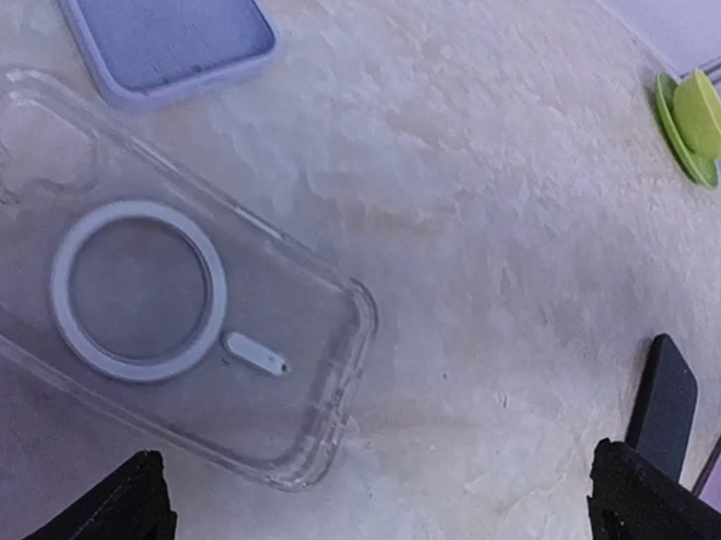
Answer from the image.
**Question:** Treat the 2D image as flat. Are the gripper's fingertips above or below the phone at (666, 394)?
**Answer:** below

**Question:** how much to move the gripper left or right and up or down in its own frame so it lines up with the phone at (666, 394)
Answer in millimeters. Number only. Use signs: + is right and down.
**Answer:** [193, 133]

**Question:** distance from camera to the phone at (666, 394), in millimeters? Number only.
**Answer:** 281

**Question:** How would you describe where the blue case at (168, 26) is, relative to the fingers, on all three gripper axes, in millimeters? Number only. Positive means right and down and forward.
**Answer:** [-79, -84, 125]

